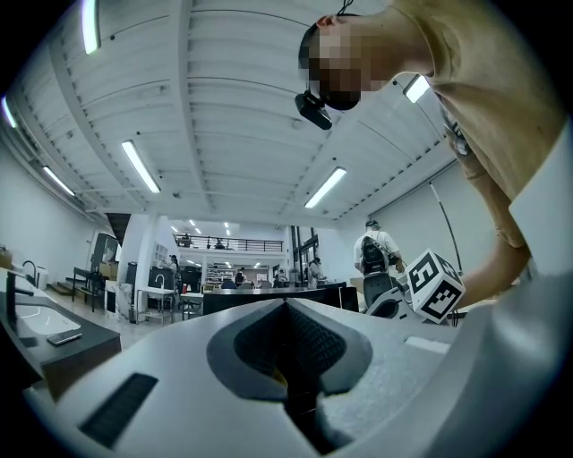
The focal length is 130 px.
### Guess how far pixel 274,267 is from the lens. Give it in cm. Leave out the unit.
487.4

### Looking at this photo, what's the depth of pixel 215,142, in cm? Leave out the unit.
159.8

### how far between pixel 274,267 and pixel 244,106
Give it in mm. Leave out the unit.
4636

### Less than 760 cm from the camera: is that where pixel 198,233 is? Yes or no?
yes

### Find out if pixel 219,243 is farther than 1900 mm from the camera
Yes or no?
yes

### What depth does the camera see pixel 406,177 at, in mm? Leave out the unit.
2200

